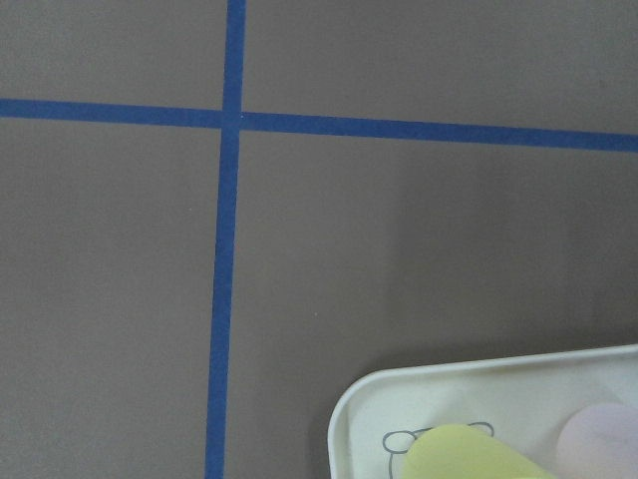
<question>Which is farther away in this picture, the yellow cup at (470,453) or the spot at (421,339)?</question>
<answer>the spot at (421,339)</answer>
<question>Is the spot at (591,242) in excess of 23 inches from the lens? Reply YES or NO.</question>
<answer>NO</answer>
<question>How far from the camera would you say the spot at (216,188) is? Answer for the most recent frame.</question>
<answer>approximately 9.7 inches</answer>
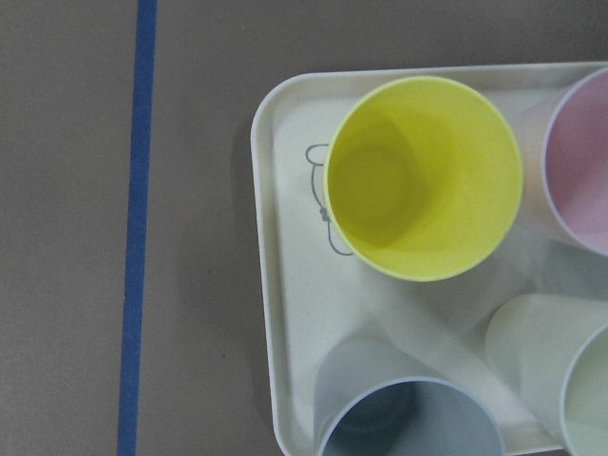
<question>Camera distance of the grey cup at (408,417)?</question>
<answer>approximately 9.6 inches</answer>
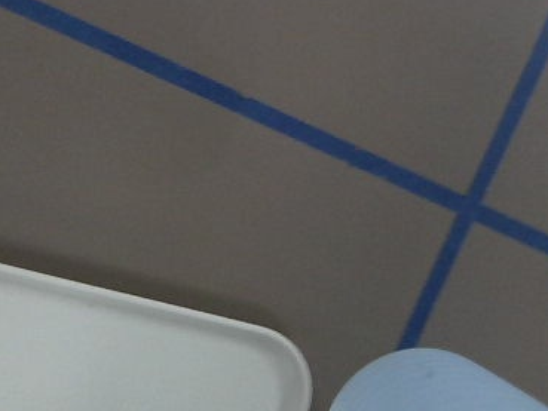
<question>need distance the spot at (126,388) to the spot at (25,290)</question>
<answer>approximately 2.9 inches</answer>
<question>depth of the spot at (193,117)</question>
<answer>approximately 13.8 inches</answer>
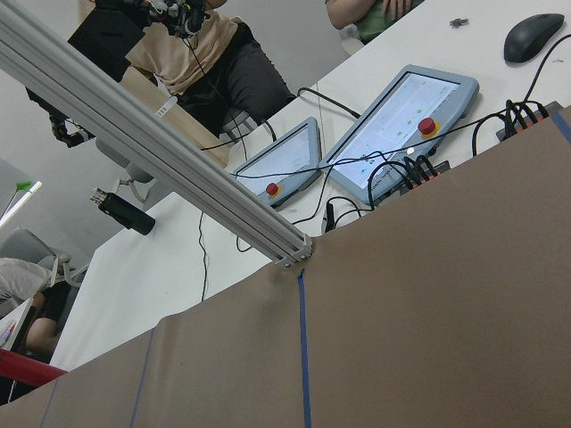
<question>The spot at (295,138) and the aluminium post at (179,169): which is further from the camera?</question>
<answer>the spot at (295,138)</answer>
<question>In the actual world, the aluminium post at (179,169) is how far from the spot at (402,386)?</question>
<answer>approximately 14.5 inches</answer>
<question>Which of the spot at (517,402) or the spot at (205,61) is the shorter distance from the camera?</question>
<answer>the spot at (517,402)</answer>
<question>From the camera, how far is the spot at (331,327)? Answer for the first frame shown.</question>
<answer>approximately 9.8 inches</answer>
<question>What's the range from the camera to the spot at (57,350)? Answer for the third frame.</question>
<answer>approximately 14.0 inches</answer>
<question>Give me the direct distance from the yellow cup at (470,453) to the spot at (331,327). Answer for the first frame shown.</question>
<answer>approximately 3.5 inches</answer>
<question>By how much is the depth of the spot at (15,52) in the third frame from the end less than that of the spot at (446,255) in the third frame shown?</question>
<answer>6.3 inches</answer>
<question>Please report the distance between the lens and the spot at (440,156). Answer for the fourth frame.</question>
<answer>approximately 28.9 inches</answer>
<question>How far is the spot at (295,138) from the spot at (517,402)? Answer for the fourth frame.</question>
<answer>approximately 31.5 inches</answer>
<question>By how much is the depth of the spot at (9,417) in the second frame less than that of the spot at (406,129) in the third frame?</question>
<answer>5.3 inches</answer>
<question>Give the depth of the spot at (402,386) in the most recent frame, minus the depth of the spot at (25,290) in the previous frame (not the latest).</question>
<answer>3.8 inches</answer>
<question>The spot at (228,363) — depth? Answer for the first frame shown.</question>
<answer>approximately 9.7 inches</answer>
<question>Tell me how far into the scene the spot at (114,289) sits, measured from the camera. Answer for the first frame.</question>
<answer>approximately 9.6 inches</answer>
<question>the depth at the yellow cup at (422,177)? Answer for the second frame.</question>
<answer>approximately 9.3 inches</answer>
